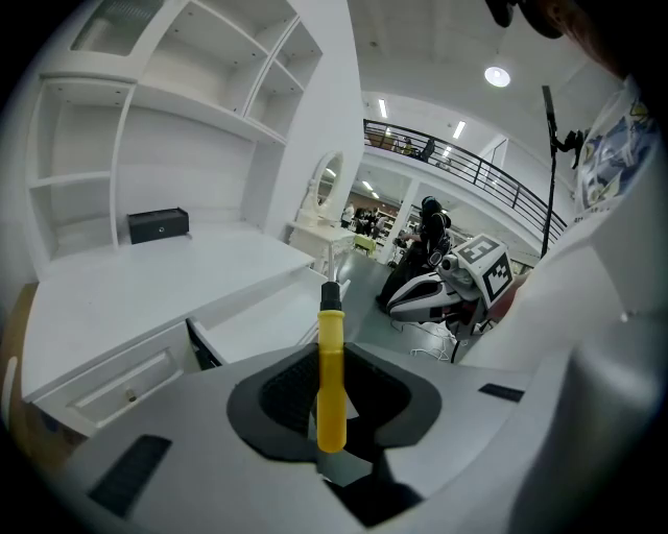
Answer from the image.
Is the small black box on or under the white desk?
On

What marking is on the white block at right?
Black-and-white square marker patterns

Is the camera closer to point column 356, row 123 than to the handle at pixel column 330, row 377? (Y/N)
N

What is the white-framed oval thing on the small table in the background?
A vanity mirror

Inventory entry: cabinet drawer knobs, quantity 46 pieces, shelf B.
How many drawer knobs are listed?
The entry lists 46 pieces.

